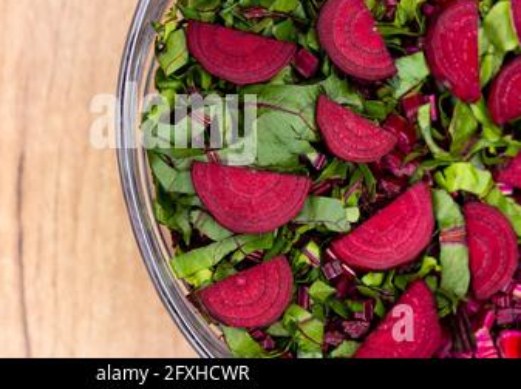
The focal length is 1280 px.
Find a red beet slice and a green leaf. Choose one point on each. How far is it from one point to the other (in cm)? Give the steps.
Red beet slice: pixel (249, 196), depth: about 59.7 cm
Green leaf: pixel (452, 250), depth: about 59.1 cm
Offset in the image plane: about 9.6 cm
Depth offset = 59.7 - 59.1 = 0.6 cm
Straight-line distance = sqrt(offset in the image plane^2 + depth offset^2) = sqrt(9.6^2 + 0.6^2) = 9.6 cm
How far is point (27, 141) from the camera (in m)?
0.696
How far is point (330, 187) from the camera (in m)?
0.601
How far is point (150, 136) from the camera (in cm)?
61.4
